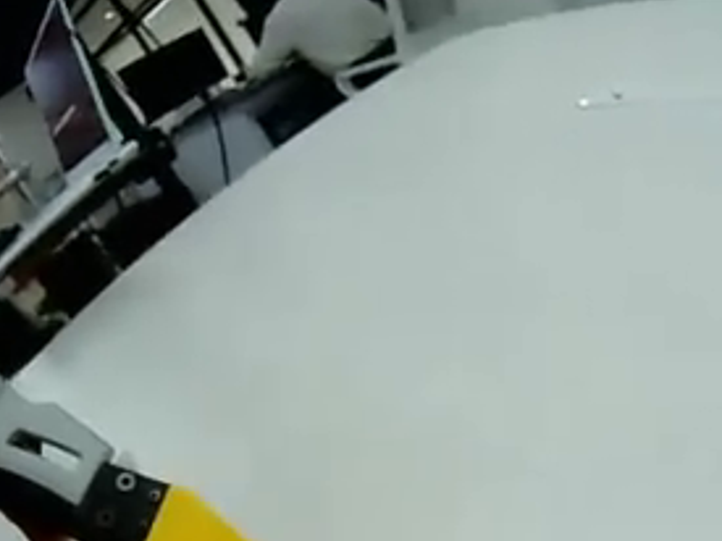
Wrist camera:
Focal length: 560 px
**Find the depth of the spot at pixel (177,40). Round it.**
Close to 247 centimetres.

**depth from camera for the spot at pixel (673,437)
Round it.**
The spot at pixel (673,437) sits about 15 centimetres away.

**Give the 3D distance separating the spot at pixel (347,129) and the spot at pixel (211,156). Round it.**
146 centimetres or so.

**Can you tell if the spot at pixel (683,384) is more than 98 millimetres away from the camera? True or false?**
True.

